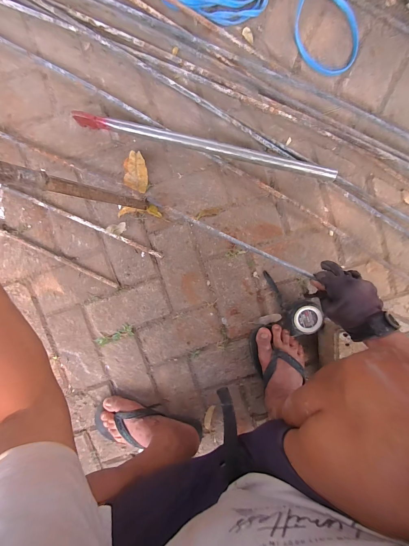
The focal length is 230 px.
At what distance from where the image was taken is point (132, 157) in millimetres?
521

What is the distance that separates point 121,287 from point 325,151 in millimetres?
571

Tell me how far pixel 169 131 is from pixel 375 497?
599 mm

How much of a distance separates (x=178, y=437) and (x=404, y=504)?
46.0cm

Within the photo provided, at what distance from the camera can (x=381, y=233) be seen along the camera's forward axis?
54.3 cm

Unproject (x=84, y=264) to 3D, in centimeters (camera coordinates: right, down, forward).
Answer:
(-29.1, -2.0, 56.1)

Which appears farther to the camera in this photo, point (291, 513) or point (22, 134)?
point (22, 134)

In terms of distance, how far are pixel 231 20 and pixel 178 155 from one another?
11.29 inches

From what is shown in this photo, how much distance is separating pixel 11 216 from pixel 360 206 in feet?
2.66

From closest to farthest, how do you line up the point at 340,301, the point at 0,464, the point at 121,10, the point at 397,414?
1. the point at 397,414
2. the point at 0,464
3. the point at 340,301
4. the point at 121,10

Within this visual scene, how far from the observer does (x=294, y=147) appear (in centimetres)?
52.3

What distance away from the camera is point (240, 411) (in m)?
0.59

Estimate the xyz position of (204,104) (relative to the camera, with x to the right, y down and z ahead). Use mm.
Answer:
(0, -361, 496)

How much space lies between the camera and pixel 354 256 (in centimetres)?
54.7

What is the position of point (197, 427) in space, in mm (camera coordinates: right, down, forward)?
(-17, 402, 605)

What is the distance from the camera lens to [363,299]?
399 mm

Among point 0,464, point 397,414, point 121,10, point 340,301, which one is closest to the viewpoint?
point 397,414

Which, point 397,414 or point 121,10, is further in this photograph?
point 121,10

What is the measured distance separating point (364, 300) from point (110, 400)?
587mm

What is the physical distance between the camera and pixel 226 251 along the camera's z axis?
0.55 metres

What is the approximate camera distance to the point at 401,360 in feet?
0.66

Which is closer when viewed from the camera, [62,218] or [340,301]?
[340,301]

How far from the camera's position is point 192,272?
0.56m
